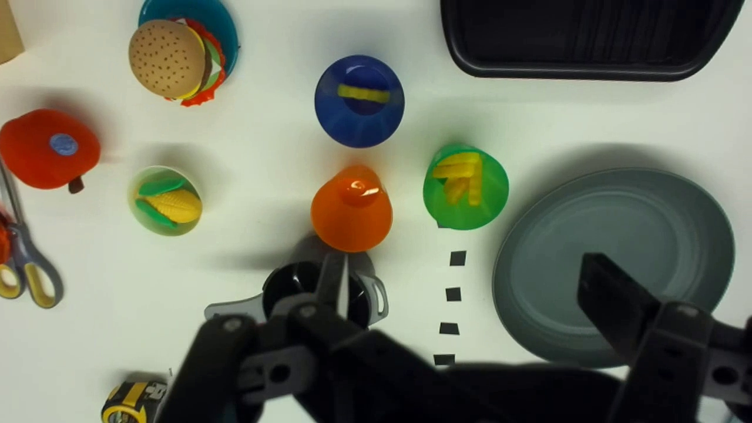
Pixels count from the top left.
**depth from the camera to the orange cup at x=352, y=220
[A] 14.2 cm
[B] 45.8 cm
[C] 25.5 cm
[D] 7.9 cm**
[B]

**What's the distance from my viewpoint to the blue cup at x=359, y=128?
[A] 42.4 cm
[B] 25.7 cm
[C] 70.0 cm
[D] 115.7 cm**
[A]

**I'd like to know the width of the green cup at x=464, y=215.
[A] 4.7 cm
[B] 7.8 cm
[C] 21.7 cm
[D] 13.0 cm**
[B]

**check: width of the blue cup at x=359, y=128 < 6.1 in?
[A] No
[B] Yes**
[B]

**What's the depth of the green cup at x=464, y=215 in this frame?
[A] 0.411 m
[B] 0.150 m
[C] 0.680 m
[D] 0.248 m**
[A]

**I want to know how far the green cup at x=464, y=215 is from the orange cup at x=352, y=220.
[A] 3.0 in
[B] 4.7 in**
[B]

